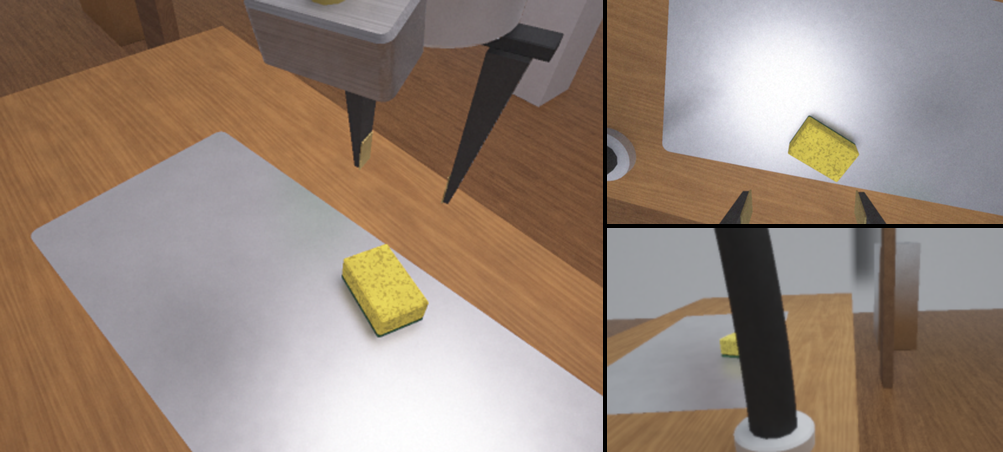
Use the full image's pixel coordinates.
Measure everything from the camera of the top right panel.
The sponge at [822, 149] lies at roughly 39.3 centimetres from the camera.
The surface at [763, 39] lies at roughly 38.0 centimetres from the camera.
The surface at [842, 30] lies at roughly 37.4 centimetres from the camera.
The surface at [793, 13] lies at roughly 36.8 centimetres from the camera.
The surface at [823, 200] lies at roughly 46.6 centimetres from the camera.
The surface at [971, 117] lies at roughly 41.3 centimetres from the camera.
